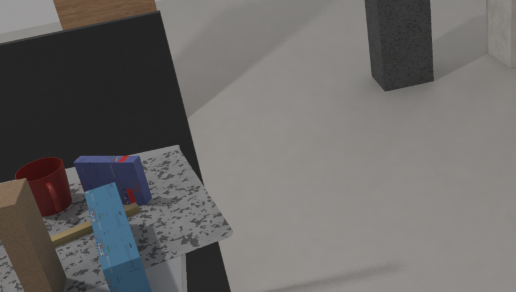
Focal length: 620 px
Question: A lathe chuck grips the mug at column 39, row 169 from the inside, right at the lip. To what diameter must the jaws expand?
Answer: around 8.2 cm

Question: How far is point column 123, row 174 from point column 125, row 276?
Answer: around 28.6 cm

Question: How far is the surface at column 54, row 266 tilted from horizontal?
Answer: around 90°

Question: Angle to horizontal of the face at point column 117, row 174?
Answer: around 90°

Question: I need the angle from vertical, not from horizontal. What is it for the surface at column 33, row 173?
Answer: around 3°

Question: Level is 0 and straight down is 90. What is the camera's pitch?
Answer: around 27°

